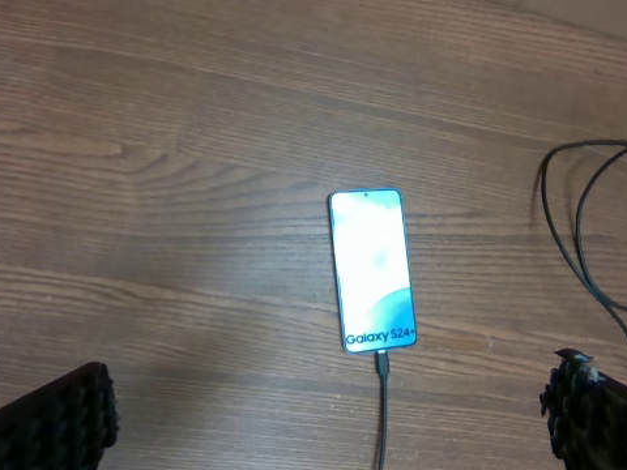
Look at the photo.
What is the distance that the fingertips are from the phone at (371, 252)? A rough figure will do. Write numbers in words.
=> three hundred twenty-seven millimetres
